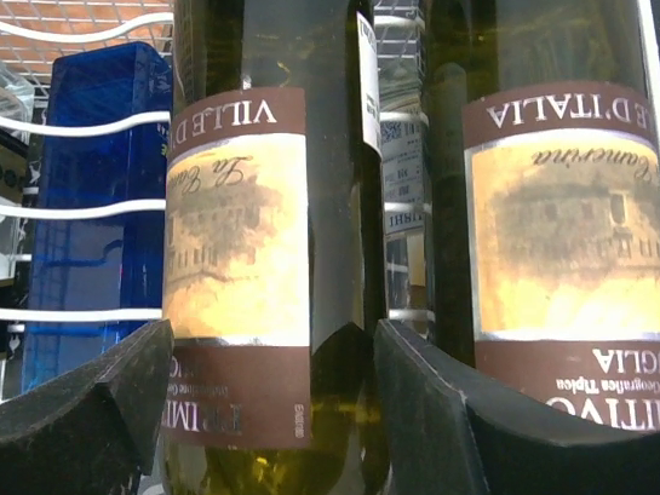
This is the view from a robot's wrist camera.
The wine bottle located at (268, 247) — depth? Answer: 5.5 inches
How far away from the viewer does the point at (493, 271) sit? Answer: 6.1 inches
Is the point at (480, 410) further back in the scene than the point at (344, 439)? Reply YES or NO. Answer: NO
Let me know the depth of the point at (205, 3). Answer: 6.4 inches
How far are the point at (493, 271) and the wine bottle located at (268, 247) from each other? Answer: 2.6 inches
Estimate how far from the lens the point at (281, 155) is. Answer: 5.7 inches
How far away does the point at (34, 259) sit from the point where this was shot? Answer: 9.3 inches
